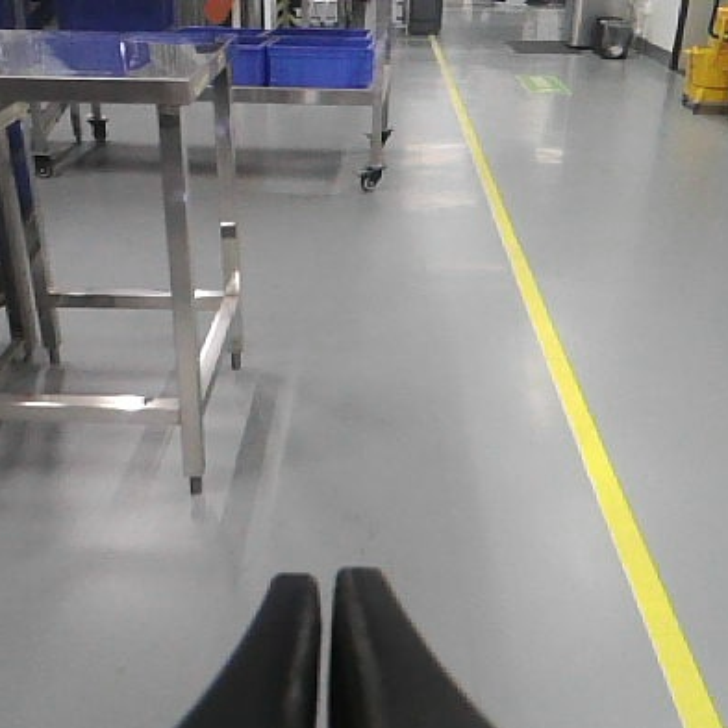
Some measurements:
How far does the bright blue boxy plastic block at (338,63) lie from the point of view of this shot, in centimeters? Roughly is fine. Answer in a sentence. The bright blue boxy plastic block at (338,63) is at a depth of 364cm.
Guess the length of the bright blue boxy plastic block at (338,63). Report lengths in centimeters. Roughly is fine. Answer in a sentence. Tip to tip, the bright blue boxy plastic block at (338,63) measures about 41cm.
